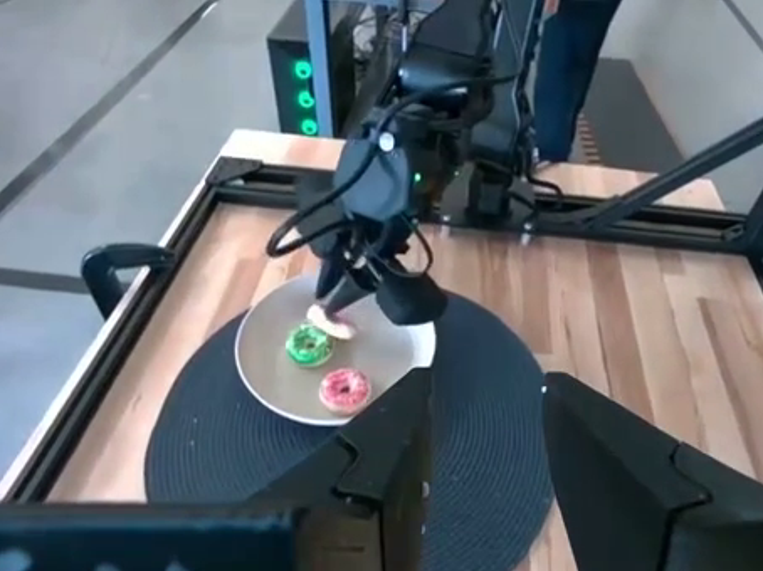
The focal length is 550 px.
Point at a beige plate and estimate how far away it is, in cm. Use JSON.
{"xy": [389, 348], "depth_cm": 57.9}
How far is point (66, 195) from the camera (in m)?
2.049
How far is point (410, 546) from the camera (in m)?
0.077
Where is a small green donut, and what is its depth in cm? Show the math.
Position in the image: (310, 343)
Opposite edges: (286, 345), (331, 345)
Size in the image = 331 - 286 = 45 px
Physical size ≈ 4.5 cm
Depth = focal length × physical size / size in the image = 550 × 4.5 / 45 = 55.0 cm
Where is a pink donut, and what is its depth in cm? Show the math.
Position in the image: (343, 385)
Opposite edges: (327, 408), (362, 373)
Size in the image = √((362 - 327)² + (408 - 373)²) = 49 px
Physical size ≈ 4.6 cm
Depth = focal length × physical size / size in the image = 550 × 4.6 / 49 = 51.6 cm
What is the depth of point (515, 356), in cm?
59.4
